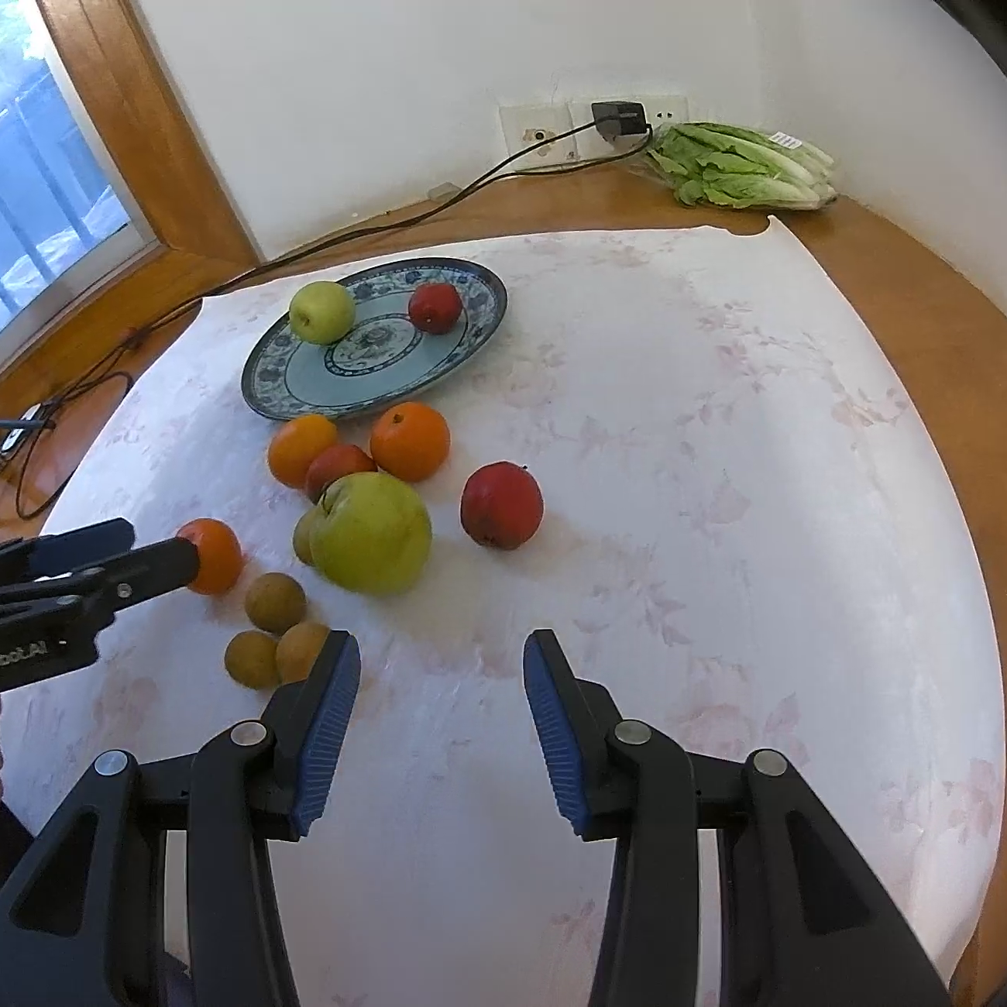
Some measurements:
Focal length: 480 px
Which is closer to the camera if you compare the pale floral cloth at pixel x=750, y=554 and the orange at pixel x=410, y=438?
The pale floral cloth
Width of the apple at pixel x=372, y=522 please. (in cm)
4.2 cm
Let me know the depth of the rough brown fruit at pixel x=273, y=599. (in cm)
17.7 cm
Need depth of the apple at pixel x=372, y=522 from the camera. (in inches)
6.2 in
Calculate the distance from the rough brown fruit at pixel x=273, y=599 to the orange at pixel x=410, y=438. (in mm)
87 mm
